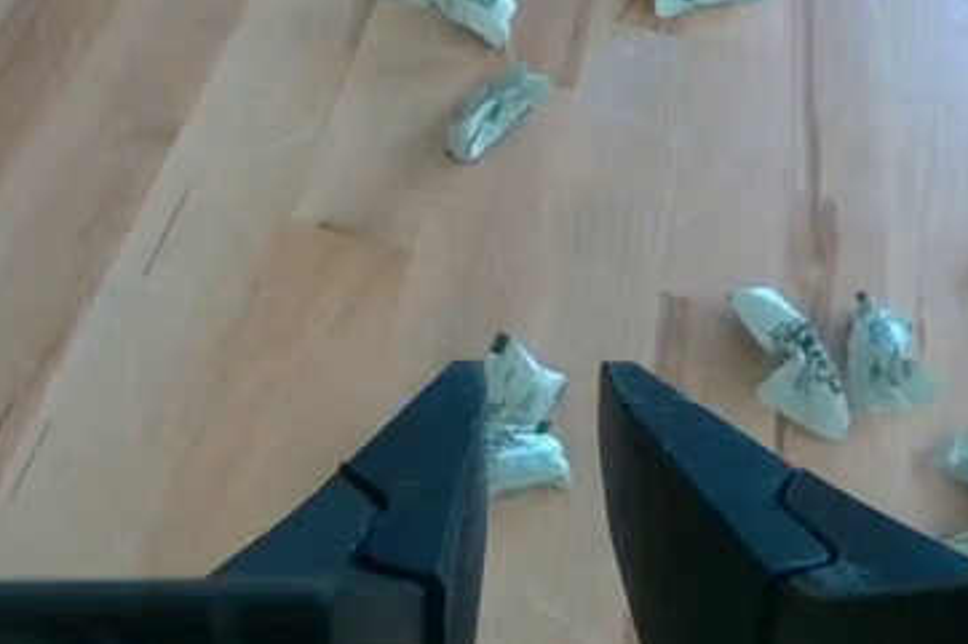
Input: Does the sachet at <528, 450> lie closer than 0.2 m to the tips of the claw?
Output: Yes.
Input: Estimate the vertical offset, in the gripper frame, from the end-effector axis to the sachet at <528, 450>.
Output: Down 0.085 m.
